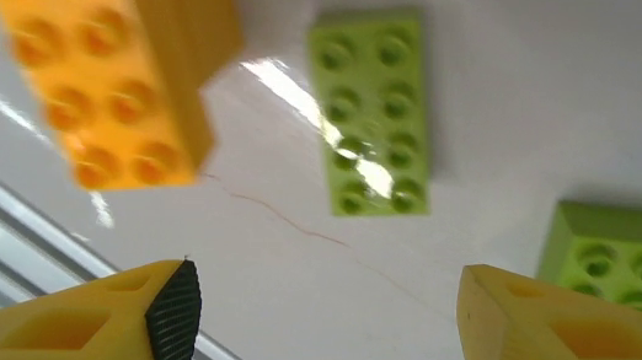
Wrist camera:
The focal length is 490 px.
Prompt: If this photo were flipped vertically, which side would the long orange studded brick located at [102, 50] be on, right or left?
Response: Left

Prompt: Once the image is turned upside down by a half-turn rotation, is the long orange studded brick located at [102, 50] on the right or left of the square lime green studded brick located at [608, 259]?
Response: Right

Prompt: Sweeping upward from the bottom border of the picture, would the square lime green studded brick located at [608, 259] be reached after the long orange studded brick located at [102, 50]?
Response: No

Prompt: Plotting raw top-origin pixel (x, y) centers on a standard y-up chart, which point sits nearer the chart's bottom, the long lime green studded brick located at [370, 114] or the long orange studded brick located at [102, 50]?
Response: The long orange studded brick

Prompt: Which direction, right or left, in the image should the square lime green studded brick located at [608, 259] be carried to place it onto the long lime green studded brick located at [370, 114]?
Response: Left

